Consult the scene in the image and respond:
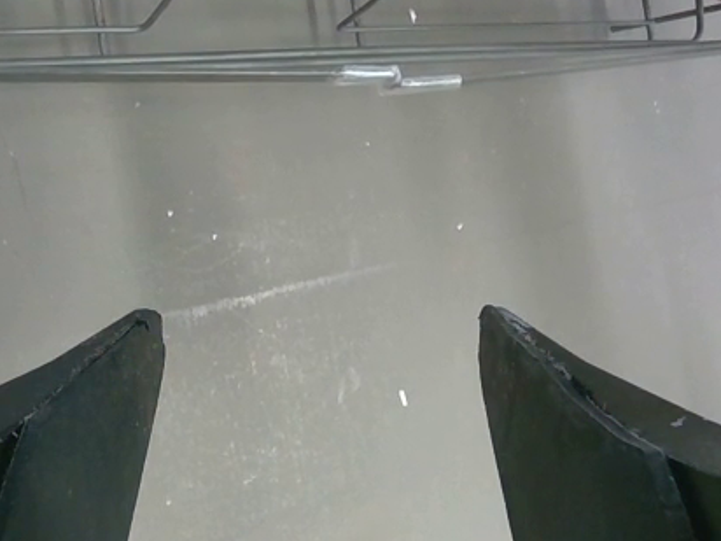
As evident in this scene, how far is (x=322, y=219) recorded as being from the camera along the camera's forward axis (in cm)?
31.1

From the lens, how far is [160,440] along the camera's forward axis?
27.7 cm

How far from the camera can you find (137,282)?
0.27 m

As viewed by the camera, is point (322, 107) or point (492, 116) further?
point (492, 116)

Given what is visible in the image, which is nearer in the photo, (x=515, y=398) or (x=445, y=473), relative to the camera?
(x=515, y=398)

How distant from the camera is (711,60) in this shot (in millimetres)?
451

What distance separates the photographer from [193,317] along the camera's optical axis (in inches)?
11.10

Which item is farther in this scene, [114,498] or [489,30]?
[489,30]

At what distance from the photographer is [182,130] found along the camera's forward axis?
0.905 feet

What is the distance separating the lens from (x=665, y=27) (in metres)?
0.43

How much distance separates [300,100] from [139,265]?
102 millimetres

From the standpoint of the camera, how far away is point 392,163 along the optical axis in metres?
0.33

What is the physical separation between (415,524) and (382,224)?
148mm

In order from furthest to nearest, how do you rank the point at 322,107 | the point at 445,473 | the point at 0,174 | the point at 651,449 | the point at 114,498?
the point at 445,473
the point at 322,107
the point at 0,174
the point at 114,498
the point at 651,449

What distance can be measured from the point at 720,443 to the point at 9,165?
243 mm

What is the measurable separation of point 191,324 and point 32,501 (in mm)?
200

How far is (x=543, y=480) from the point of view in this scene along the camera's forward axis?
0.11m

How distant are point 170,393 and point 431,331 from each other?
0.433 ft

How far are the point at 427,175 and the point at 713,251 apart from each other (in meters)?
0.23

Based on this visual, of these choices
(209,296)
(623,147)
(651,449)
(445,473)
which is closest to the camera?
(651,449)

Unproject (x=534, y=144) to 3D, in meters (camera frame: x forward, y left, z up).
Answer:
(0.375, -0.094, 0.069)

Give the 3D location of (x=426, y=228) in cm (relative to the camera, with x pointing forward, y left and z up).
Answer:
(34.0, -3.2, 2.1)

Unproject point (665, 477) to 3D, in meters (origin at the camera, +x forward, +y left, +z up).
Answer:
(0.070, -0.030, -0.020)
